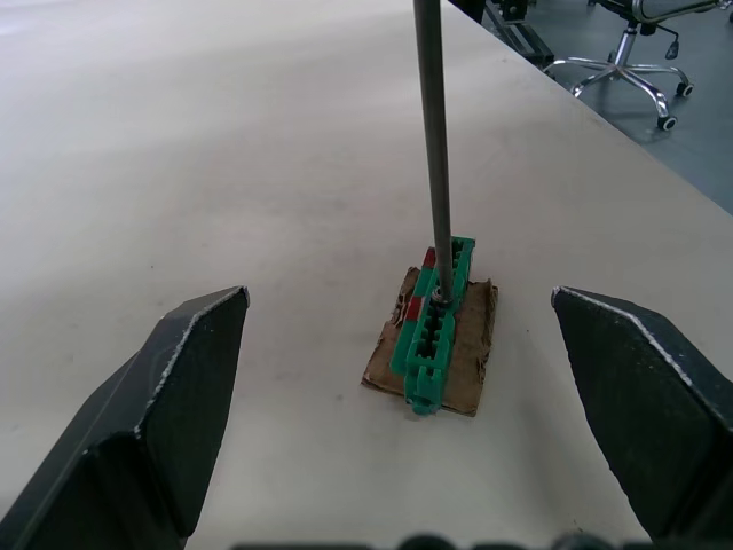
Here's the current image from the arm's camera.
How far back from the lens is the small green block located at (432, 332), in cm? 10.3
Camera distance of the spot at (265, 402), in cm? 10.7
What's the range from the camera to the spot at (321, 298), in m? 0.129
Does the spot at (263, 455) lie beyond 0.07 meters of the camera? yep
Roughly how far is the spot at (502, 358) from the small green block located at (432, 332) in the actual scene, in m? 0.021
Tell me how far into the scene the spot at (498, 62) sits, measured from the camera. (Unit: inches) 9.5
